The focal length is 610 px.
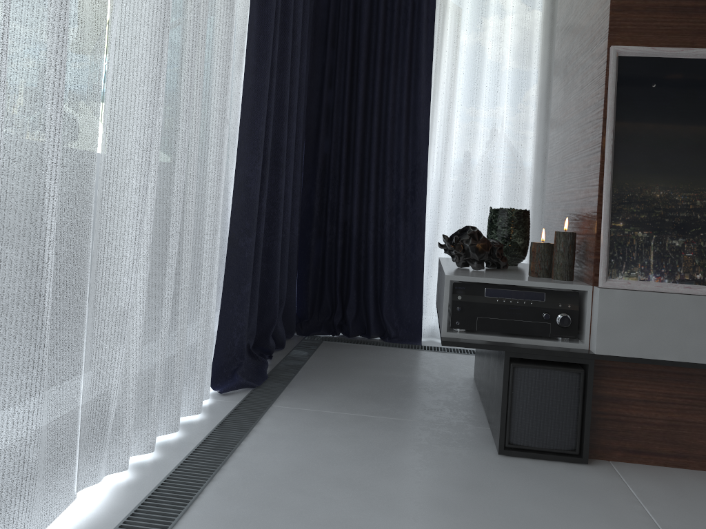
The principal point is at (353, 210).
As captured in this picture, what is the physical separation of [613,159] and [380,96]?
1717 mm

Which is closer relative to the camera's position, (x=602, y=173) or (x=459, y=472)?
(x=459, y=472)

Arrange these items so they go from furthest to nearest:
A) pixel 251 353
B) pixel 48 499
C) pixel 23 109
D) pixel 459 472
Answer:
pixel 251 353
pixel 459 472
pixel 48 499
pixel 23 109

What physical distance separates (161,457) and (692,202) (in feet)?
5.30

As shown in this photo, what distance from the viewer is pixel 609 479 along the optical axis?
64.6 inches

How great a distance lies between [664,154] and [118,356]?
155 centimetres

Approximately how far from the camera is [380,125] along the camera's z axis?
3304 mm

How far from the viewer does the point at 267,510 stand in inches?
53.2

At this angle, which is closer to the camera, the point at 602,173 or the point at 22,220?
the point at 22,220

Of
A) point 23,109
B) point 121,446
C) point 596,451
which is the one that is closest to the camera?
point 23,109

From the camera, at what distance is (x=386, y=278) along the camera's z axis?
3.25 metres

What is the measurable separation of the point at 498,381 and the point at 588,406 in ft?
0.84

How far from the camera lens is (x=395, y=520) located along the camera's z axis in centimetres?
135

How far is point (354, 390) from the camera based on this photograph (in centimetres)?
231

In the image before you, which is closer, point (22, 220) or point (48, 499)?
point (22, 220)

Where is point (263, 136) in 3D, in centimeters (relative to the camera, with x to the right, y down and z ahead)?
(-34, -28, 235)

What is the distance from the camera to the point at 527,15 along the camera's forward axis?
3.24 m

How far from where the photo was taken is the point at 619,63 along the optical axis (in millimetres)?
1772

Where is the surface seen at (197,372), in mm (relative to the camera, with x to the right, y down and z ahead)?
(-484, 505, 1896)

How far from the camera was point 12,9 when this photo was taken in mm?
1025

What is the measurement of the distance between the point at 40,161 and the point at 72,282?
28 cm

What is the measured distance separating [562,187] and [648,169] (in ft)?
1.69

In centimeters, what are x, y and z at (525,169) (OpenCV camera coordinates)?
(93, -22, 328)
